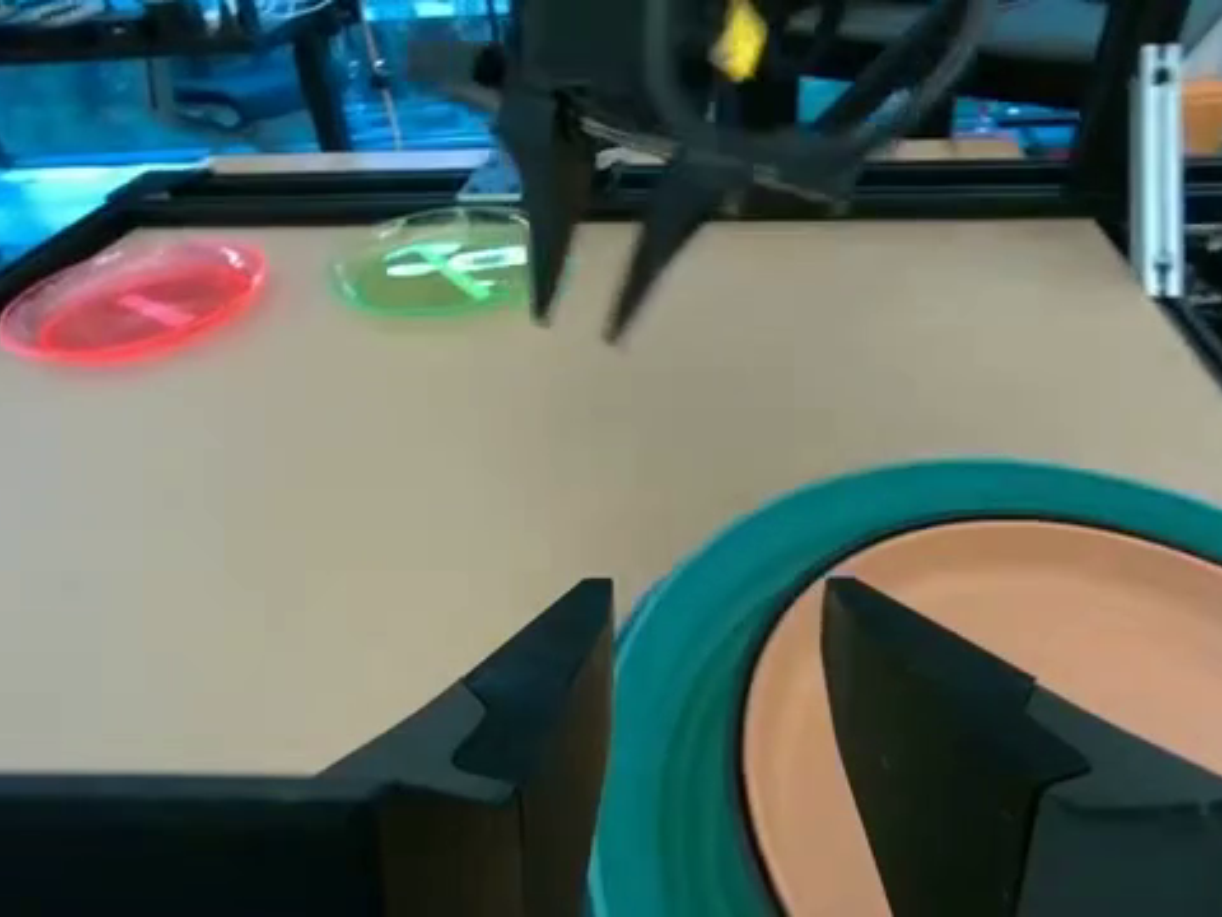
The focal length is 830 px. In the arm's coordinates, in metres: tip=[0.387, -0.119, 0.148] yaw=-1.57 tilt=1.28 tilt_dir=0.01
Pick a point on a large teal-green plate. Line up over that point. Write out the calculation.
Large teal-green plate: at (673, 862)
Spot straight below the gripper: below the picture
Offset right in the picture ~ -0.005 m
Offset up in the picture ~ 0.033 m
Picture right, in the arm's axes = (cos(yaw), sin(yaw)) = (cos(-1.57), sin(-1.57)) = (0.001, -1.000)
Picture up, in the arm's axes = (-sin(yaw), cos(yaw)) = (1.000, 0.001)
Move = offset right * picture right + offset up * picture up = -0.005 * (0.001, -1.000) + 0.033 * (1.000, 0.001) = (0.033, 0.005) m
Target = tip + move = (0.387, -0.119) + (0.033, 0.005) = (0.420, -0.114) m
Length of the move = sqrt(0.033**2 + 0.005**2) = 0.033 m
Lined up to begin with (within 0.02 m)? 0.033 >= 0.02, so no
